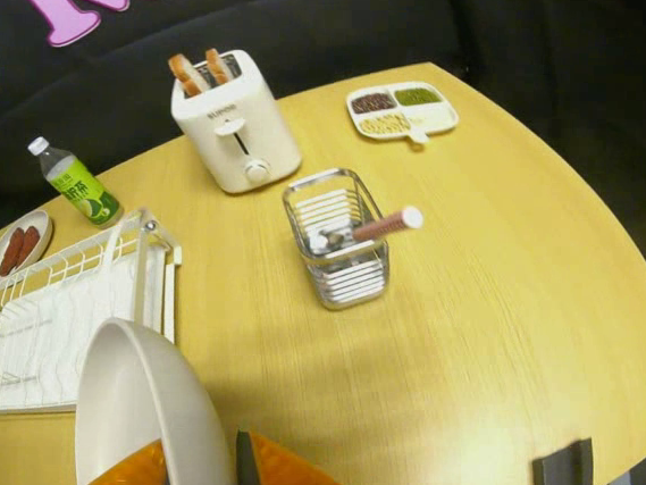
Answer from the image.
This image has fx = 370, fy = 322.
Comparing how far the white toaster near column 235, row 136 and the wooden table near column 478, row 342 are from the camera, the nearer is the wooden table.
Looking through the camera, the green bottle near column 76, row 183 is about 0.459 m away.
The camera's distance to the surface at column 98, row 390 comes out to 0.195 m.
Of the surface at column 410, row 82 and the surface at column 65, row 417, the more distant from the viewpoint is the surface at column 410, row 82.
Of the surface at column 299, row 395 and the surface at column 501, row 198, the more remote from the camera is the surface at column 501, row 198.
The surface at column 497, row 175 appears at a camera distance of 0.436 m.
